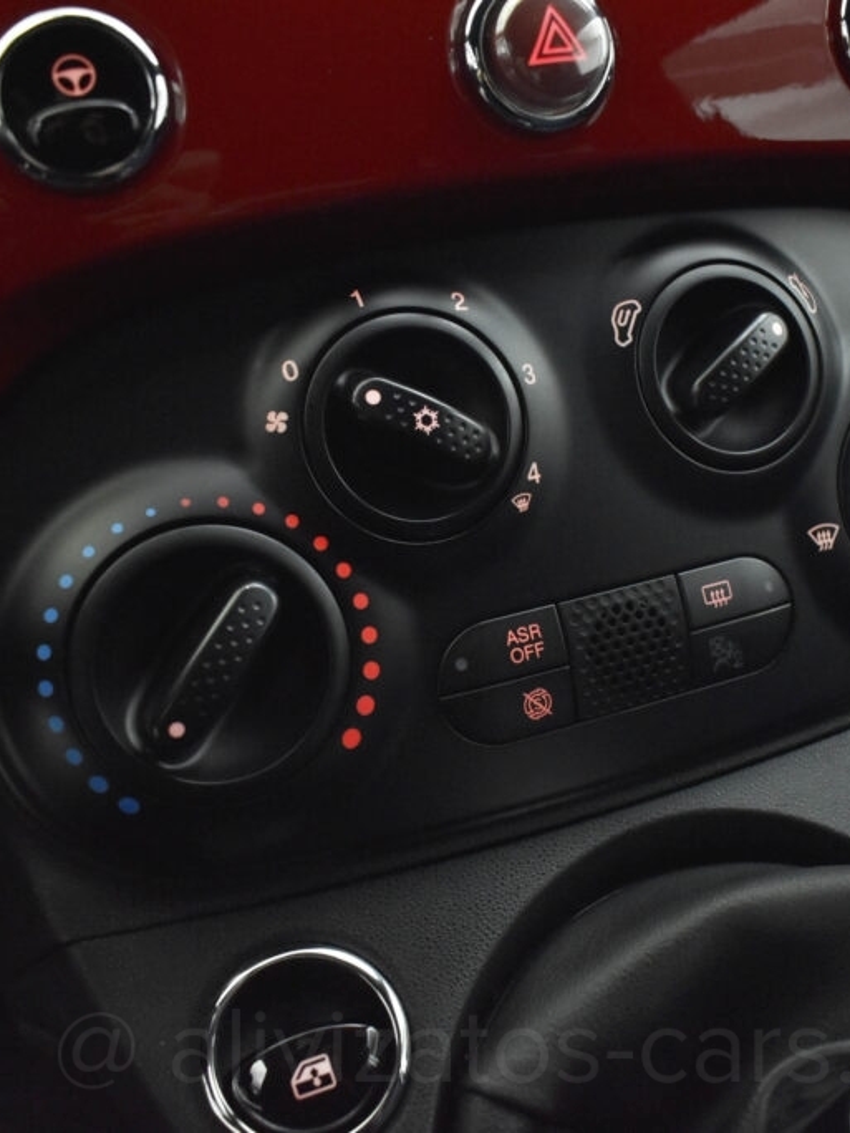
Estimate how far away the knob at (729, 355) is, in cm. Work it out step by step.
Endpoints: (728, 262), (729, 472)
Real size ≈ 4.7 cm
Apparent size = √((729 - 728)² + (472 - 262)²) = 210 px
Focal length ≈ 1270 px
Depth = focal length × real size / apparent size = 1270 × 4.7 / 210 = 28.4 cm
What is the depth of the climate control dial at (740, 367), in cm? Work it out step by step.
Endpoints: (729, 262), (729, 471)
Real size ≈ 4.7 cm
Apparent size = 471 - 262 = 209 px
Depth = focal length × real size / apparent size = 1270 × 4.7 / 209 = 28.6 cm
